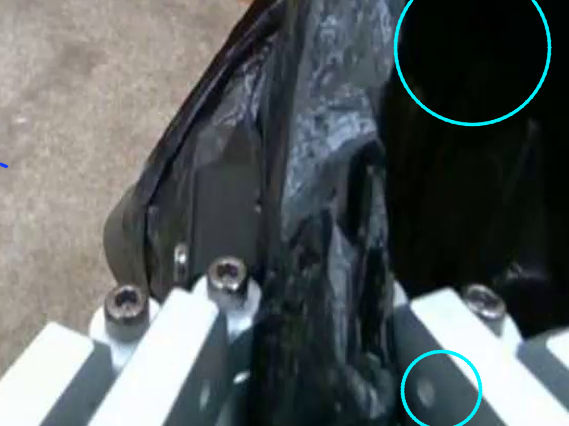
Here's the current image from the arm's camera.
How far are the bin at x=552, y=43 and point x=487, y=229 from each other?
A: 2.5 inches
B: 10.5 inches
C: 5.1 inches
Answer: A
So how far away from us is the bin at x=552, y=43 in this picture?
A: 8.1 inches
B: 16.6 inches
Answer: A
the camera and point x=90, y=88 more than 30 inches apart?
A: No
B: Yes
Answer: A
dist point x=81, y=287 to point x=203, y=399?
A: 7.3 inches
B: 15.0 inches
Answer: B
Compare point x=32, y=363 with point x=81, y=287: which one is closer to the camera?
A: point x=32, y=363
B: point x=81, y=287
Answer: A
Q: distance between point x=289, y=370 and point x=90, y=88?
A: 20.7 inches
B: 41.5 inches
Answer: A
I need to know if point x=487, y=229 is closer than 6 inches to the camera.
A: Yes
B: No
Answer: B
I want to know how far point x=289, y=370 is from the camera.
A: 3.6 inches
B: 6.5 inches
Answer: A
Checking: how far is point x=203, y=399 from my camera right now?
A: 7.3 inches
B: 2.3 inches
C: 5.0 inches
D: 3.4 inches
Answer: D
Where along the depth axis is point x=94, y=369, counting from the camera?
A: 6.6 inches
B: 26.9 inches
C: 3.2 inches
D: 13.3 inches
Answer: C
